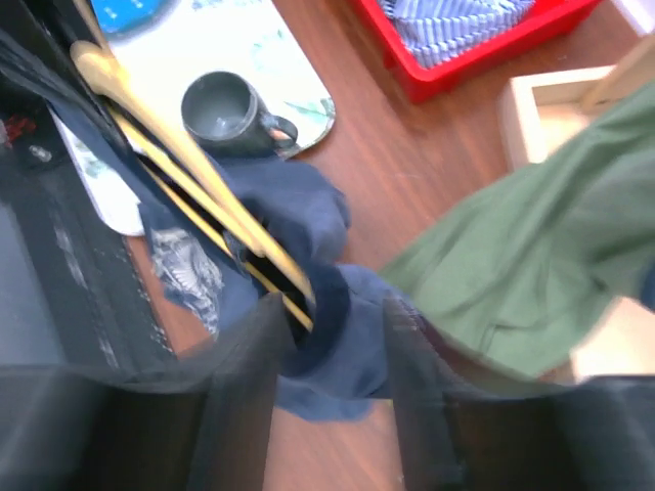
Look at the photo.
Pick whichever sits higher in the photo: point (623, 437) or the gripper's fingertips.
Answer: the gripper's fingertips
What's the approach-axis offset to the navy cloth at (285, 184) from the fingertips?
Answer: approximately 229 mm
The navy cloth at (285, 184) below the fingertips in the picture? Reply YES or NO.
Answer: NO
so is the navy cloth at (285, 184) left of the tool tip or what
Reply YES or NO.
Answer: YES
